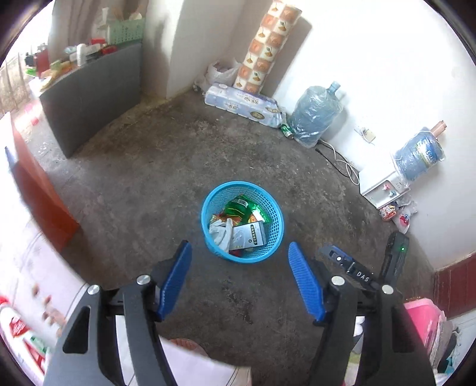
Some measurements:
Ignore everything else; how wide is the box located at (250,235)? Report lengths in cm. About 8 cm across.
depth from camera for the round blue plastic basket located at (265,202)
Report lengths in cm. About 59 cm.
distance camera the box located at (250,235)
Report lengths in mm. It's roughly 577 mm from the lens.
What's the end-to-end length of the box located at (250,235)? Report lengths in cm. Somewhere around 12 cm.
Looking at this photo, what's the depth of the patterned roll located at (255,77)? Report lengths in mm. Roughly 949 mm from the viewpoint.
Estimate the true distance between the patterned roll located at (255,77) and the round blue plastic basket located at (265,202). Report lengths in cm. That's roughly 85 cm.
